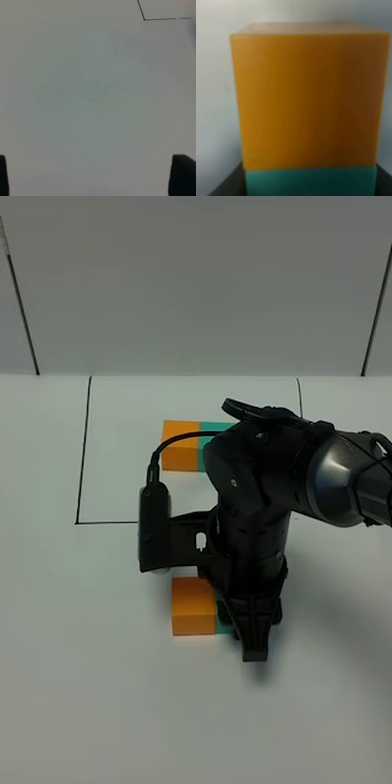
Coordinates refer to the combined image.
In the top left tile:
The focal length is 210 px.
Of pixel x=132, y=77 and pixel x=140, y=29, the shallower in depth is pixel x=132, y=77.
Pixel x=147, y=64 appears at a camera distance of 43 centimeters.
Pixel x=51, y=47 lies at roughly 43 centimeters from the camera.
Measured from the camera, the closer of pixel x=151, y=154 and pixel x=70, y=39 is pixel x=151, y=154.
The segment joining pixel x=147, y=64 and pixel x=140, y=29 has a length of 10 centimeters.
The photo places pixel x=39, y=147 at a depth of 33 centimeters.
